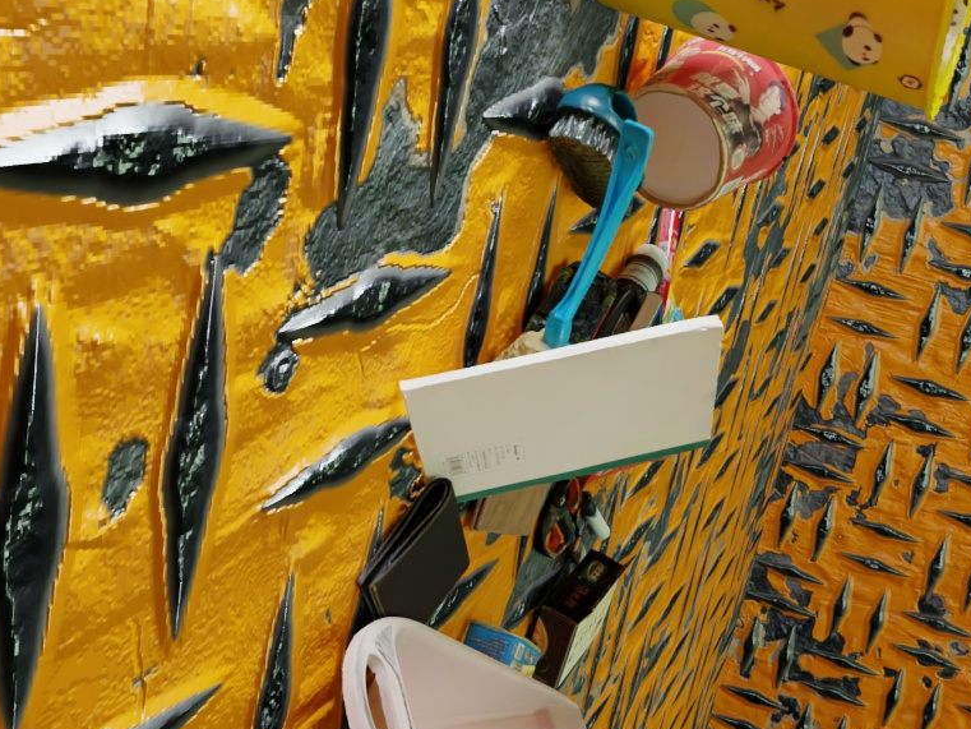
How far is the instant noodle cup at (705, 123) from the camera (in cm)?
98.9
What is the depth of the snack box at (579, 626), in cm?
122.4
